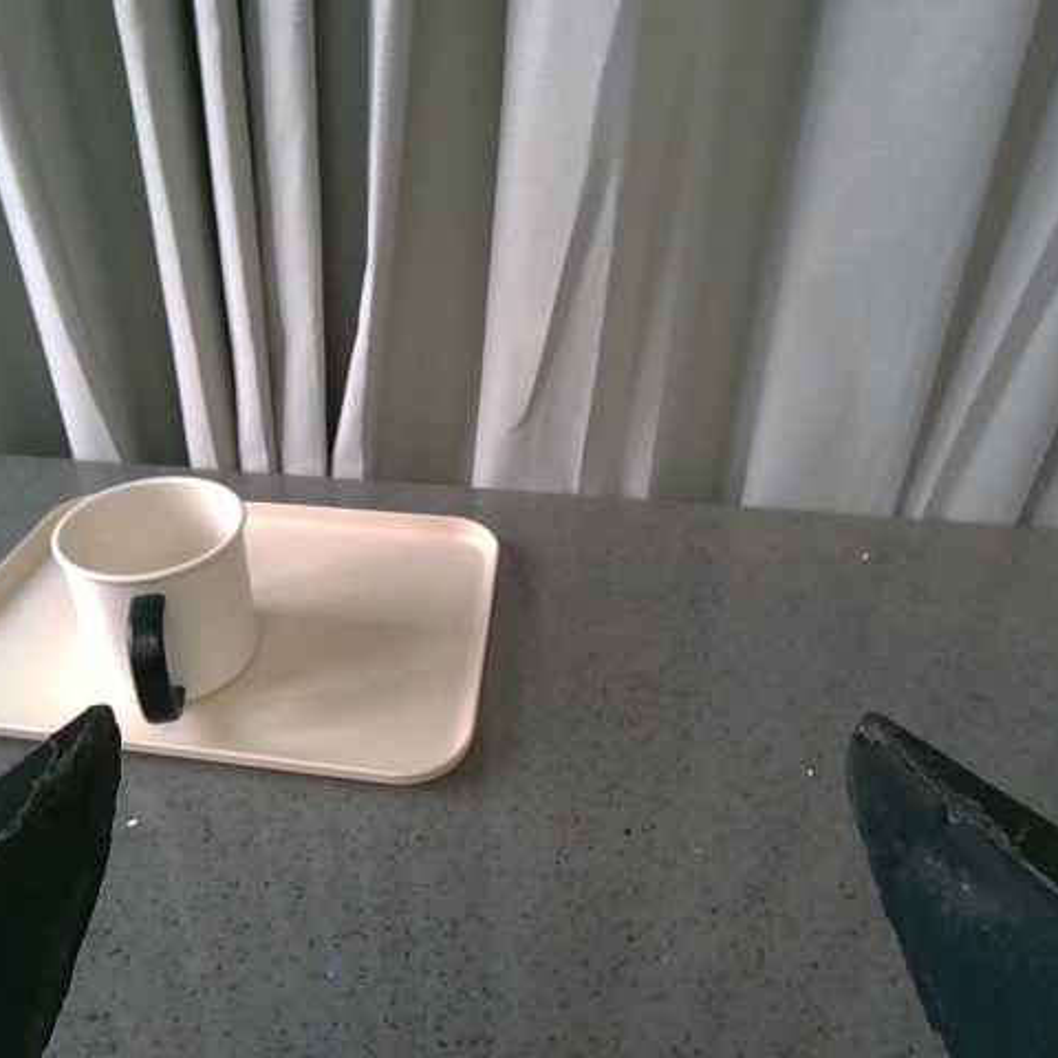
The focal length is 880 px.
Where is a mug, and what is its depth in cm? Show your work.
Position in the image: (150, 552)
Endpoints: (131, 483), (206, 692)
Apparent size = √((206 - 131)² + (692 - 483)²) = 222 px
Physical size ≈ 12.2 cm
Distance = focal length · physical size / apparent size = 880 · 12.2 / 222 = 48.4 cm
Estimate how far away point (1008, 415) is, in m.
0.537
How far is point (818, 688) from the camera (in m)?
0.462
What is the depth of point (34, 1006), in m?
0.081
